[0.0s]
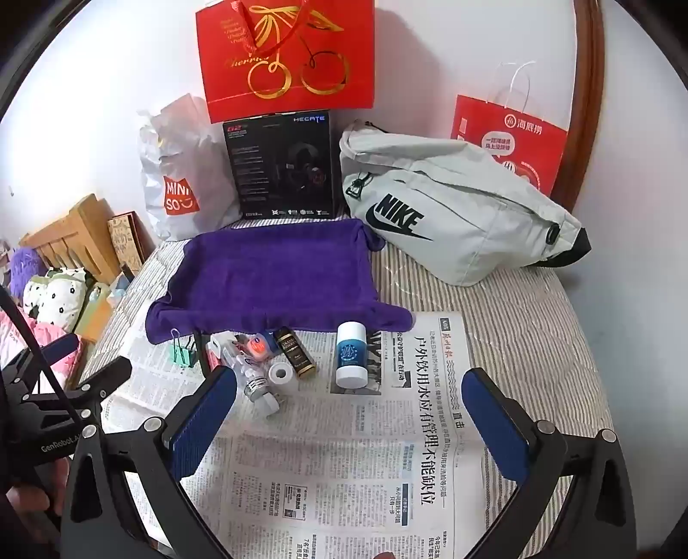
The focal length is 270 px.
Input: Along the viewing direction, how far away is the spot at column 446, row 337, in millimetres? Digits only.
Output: 332
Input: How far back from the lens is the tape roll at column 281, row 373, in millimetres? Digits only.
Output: 289
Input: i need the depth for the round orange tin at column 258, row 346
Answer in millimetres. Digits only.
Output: 316
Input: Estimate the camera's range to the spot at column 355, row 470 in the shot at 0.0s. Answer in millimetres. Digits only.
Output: 225
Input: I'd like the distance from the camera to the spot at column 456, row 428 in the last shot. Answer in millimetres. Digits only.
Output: 247
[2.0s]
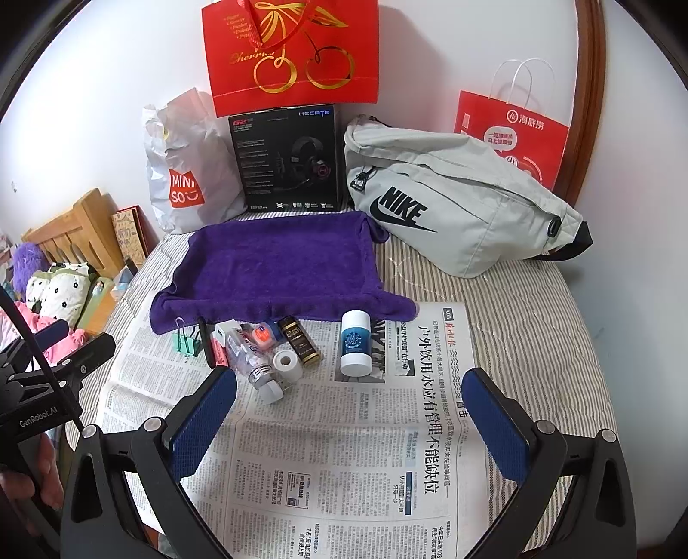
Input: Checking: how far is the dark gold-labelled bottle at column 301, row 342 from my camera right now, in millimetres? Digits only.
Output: 326
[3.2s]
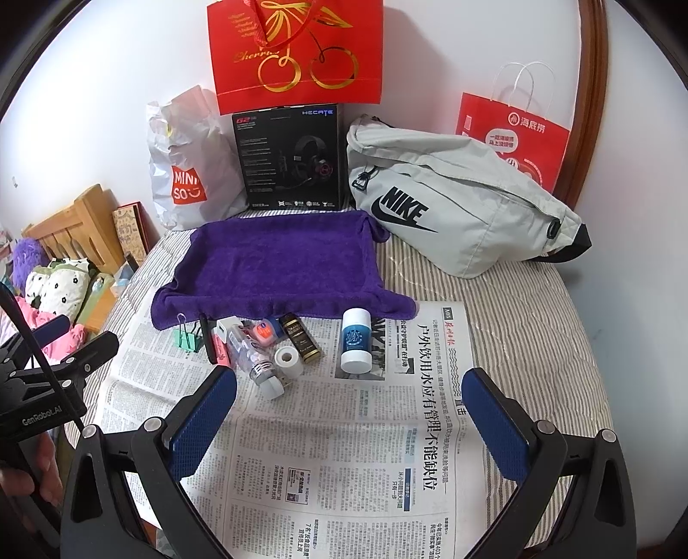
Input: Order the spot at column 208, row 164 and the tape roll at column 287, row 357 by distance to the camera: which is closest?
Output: tape roll at column 287, row 357
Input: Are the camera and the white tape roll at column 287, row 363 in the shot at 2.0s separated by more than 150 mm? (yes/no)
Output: Yes.
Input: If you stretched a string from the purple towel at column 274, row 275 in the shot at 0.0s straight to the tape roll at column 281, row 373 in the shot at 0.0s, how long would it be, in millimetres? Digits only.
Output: 188
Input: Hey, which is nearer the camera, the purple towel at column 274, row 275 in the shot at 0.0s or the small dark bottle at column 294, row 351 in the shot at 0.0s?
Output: small dark bottle
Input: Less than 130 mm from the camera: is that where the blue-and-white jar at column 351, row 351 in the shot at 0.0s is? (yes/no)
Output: No.
